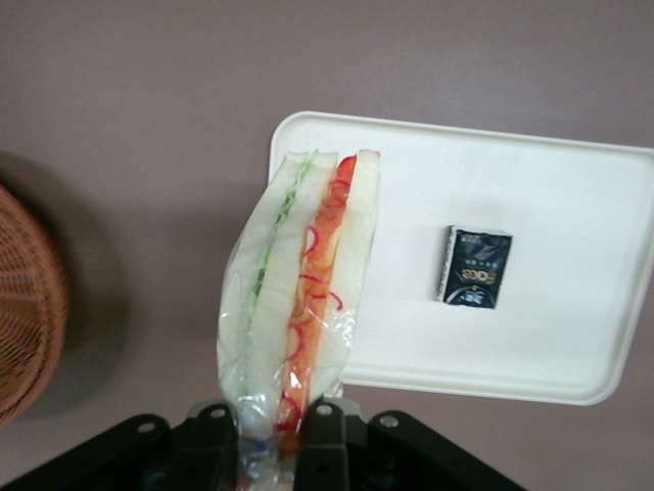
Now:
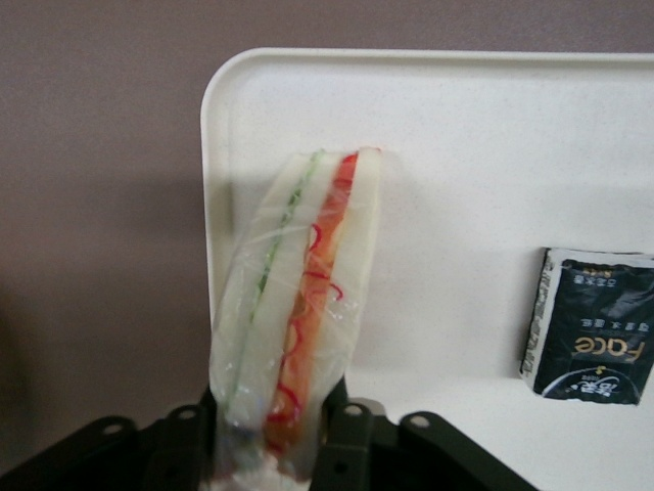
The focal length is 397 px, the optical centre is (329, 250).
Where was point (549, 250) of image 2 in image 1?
[452, 226]
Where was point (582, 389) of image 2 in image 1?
[466, 299]
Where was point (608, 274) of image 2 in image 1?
[478, 237]
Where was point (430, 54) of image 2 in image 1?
[395, 121]
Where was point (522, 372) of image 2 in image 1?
[438, 295]
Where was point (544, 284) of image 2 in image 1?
[449, 244]
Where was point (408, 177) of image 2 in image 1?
[380, 183]
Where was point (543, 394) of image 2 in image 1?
[447, 302]
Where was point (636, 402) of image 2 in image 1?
[492, 306]
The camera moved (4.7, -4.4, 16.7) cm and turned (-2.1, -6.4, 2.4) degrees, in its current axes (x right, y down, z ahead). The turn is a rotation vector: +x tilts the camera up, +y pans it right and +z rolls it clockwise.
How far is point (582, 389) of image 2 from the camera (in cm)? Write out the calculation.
In image 1: (466, 299)
Lens distortion: small
Corrected for the turn = (466, 299) rotated by (2.1, 6.4, -2.4) degrees = (519, 279)
Parallax in y = 279 - 389 = -110 px
Pixels from centre = 279 - 250 = 29 px
Depth = (focal length * move down - pixels from centre * move ahead) / parallax = (397 * (-4.4) - 29 * 16.7) / (-110) = (-1746.8 - 484.3) / (-110) = -2231.1 / (-110) = 20.3 cm
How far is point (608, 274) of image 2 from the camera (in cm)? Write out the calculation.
In image 1: (478, 237)
Lens distortion: small
Corrected for the turn = (478, 237) rotated by (2.1, 6.4, -2.4) degrees = (530, 214)
Parallax in x = 530 - 608 = -78 px
Pixels from centre = 530 - 329 = 201 px
Depth = (focal length * move right - pixels from centre * move ahead) / parallax = (397 * 4.7 - 201 * 16.7) / (-78) = (1865.9 - 3356.7) / (-78) = -1490.8 / (-78) = 19.1 cm
